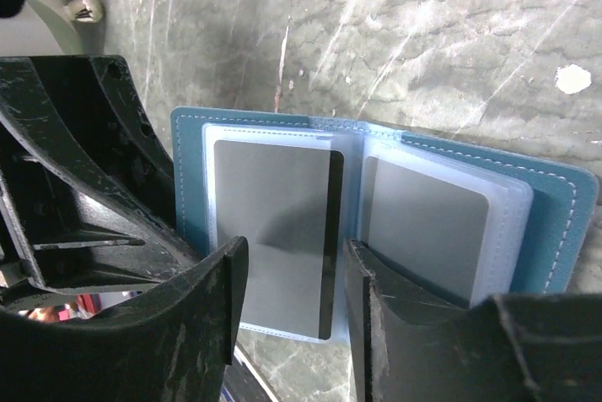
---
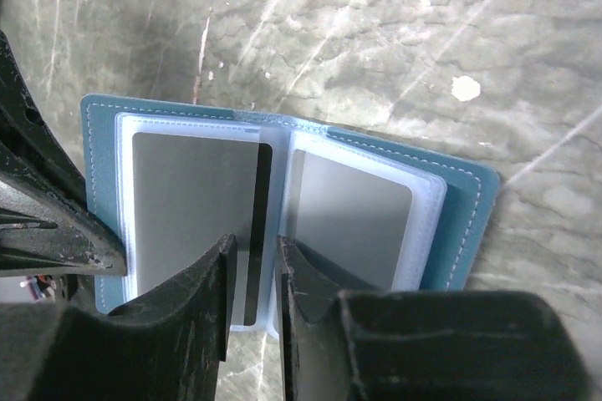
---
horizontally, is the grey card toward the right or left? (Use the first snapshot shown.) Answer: Right
